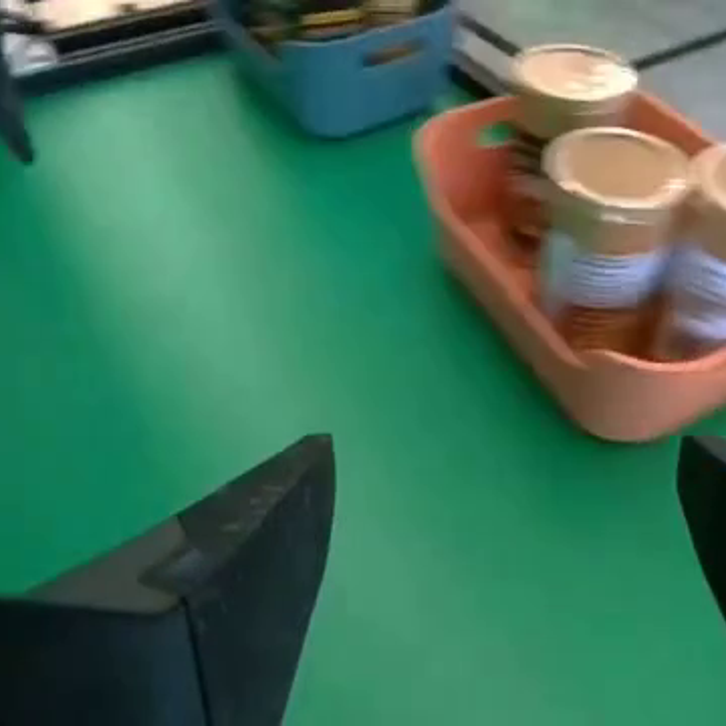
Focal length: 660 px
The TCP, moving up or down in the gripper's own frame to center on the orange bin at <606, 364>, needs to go 1.5 inches down.
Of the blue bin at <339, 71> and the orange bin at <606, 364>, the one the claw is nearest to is the orange bin.
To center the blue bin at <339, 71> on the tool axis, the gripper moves 3.2 inches left and 3.4 inches up.
